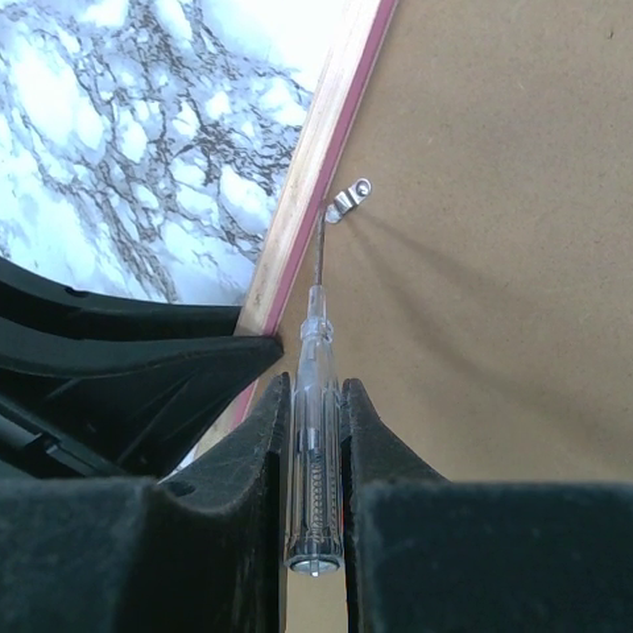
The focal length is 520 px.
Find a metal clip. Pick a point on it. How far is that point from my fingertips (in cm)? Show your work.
Where the fingertips would meet: at (325, 388), depth ≈ 14.9 cm
Metal clip: at (355, 194), depth ≈ 20.3 cm
Forward = object depth - fingertip depth = 20.3 - 14.9 = 5.4 cm
Right of the fingertips ≈ 1.0 cm
Down from the fingertips ≈ -6.9 cm
Straight-line distance = √(forward² + right² + down²) = √(5.4² + 1.0² + (-6.9)²) = 8.8 cm
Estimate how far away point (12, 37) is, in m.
0.341
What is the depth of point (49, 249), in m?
0.351
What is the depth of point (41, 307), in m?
0.190
